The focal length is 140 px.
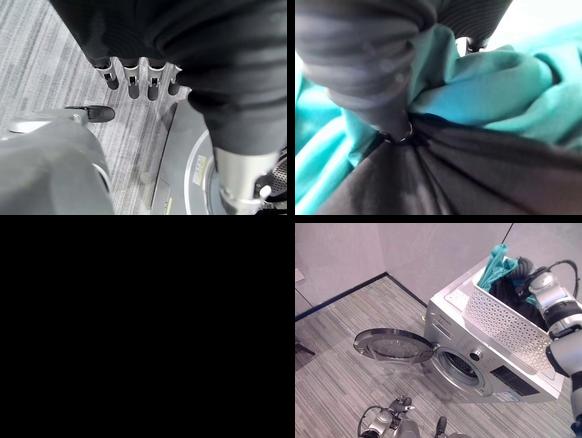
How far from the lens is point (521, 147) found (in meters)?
0.07

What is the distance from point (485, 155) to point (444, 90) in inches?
1.59

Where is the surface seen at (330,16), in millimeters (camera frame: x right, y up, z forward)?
(-27, 26, 38)

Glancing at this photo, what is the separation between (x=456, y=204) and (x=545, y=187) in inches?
1.64

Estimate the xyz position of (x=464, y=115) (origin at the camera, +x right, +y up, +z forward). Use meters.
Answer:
(0.018, -0.001, 0.078)

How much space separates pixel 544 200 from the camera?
0.199ft

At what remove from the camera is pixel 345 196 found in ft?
0.20

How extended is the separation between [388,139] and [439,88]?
0.04m

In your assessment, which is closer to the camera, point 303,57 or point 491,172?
point 303,57

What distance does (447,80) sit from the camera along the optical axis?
7.6cm

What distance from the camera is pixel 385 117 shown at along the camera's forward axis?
6.9cm

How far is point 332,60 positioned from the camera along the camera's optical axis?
0.05 metres

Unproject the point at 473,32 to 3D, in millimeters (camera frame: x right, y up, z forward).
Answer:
(24, 48, 83)

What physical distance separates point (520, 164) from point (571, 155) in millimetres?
26

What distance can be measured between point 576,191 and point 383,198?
8.6cm

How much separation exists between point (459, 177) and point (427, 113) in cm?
3.6

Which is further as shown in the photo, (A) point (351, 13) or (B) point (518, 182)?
(B) point (518, 182)

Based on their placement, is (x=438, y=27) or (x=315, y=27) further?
(x=438, y=27)

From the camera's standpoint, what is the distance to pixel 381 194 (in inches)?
2.52

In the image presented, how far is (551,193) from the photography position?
6.3 centimetres

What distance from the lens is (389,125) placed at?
7.5cm
